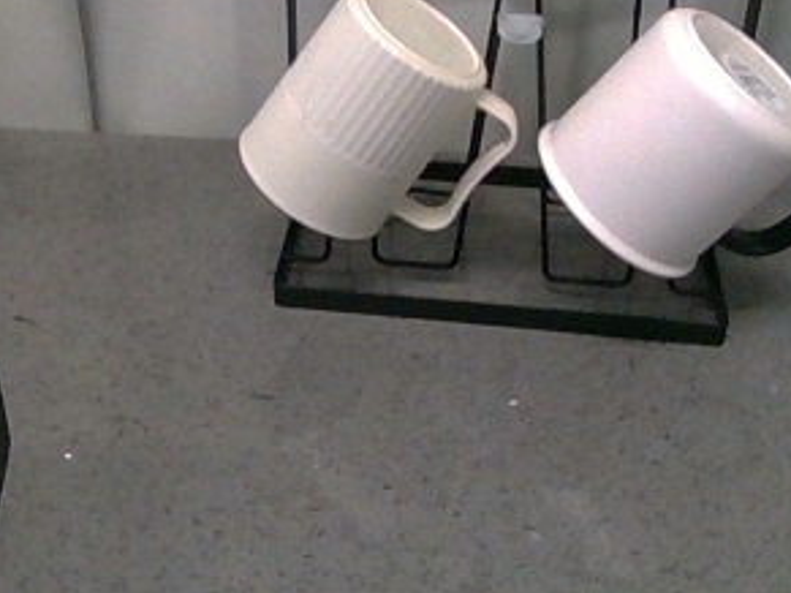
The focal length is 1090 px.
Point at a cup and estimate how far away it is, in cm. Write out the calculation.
Position in the image: (384, 85)
Edge pixels: (312, 227), (458, 30)
Span in the image = sqrt((458 - 312)^2 + (227 - 30)^2) = 245 px
Real span: about 11.2 cm
Depth = focal length * real span / span in the image = 1090 * 11.2 / 245 = 49.8 cm
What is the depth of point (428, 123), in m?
0.48
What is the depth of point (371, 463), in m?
0.46
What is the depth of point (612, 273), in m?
0.56
